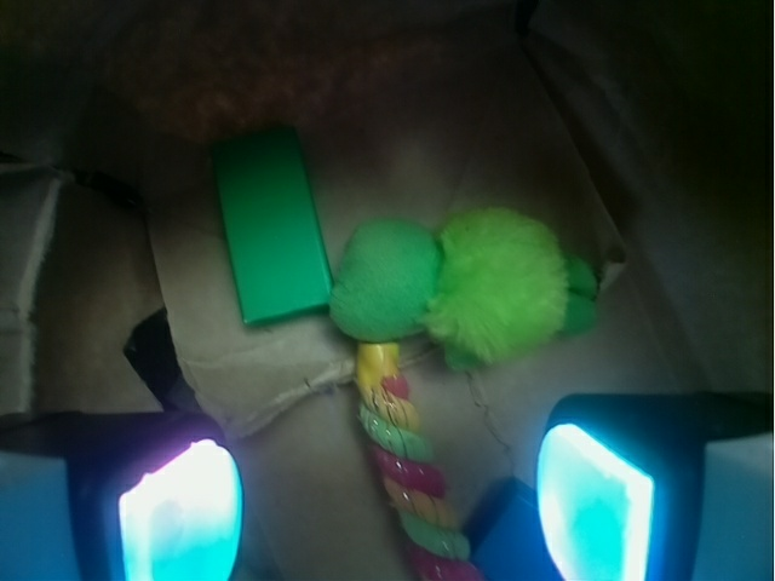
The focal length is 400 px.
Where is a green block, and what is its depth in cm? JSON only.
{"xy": [281, 269], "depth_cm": 12.8}
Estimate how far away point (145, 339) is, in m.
0.14
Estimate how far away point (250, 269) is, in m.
0.13
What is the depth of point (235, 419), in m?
0.12
